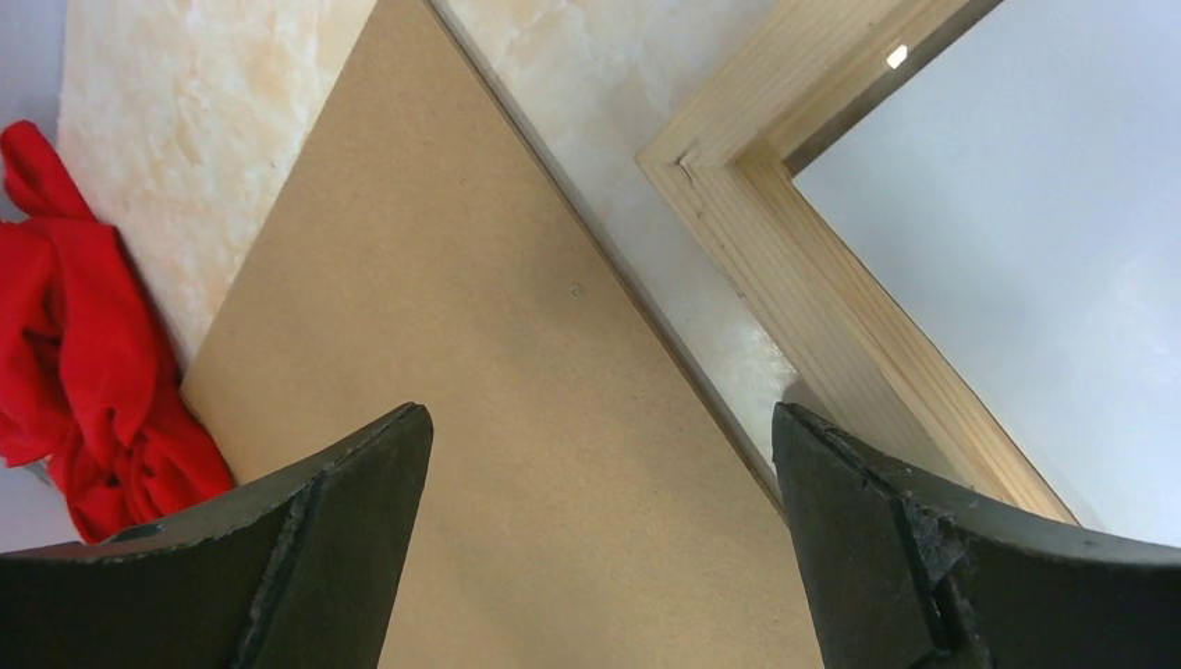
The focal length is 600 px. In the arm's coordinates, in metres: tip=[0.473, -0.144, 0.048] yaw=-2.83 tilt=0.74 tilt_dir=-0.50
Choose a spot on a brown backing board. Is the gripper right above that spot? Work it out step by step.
Brown backing board: at (428, 291)
Where the gripper would land: (646, 378)
Error right in the picture ≈ -0.083 m
Error up in the picture ≈ 0.012 m
Picture right, in the arm's axes = (cos(yaw), sin(yaw)) = (cos(-2.83), sin(-2.83)) = (-0.952, -0.307)
Picture up, in the arm's axes = (-sin(yaw), cos(yaw)) = (0.307, -0.952)
Move = error right · picture right + error up · picture up = -0.083 · (-0.952, -0.307) + 0.012 · (0.307, -0.952) = (0.083, 0.014) m
Goal = tip + move = (0.473, -0.144) + (0.083, 0.014) = (0.556, -0.130) m
Distance to move = √(0.083² + 0.014²) = 0.084 m
Lined up (within 0.02 m)? 0.084 ≥ 0.02, so no
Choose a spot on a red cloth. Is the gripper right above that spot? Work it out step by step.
Red cloth: at (96, 414)
Where the gripper would land: (646, 378)
Error right in the picture ≈ -0.289 m
Error up in the picture ≈ -0.074 m
Picture right, in the arm's axes = (cos(yaw), sin(yaw)) = (cos(-2.83), sin(-2.83)) = (-0.952, -0.307)
Picture up, in the arm's axes = (-sin(yaw), cos(yaw)) = (0.307, -0.952)
Move = error right · picture right + error up · picture up = -0.289 · (-0.952, -0.307) + (-0.074) · (0.307, -0.952) = (0.252, 0.159) m
Goal = tip + move = (0.473, -0.144) + (0.252, 0.159) = (0.725, 0.015) m
Distance to move = √(0.252² + 0.159²) = 0.298 m
Lined up (within 0.02 m)? 0.298 ≥ 0.02, so no
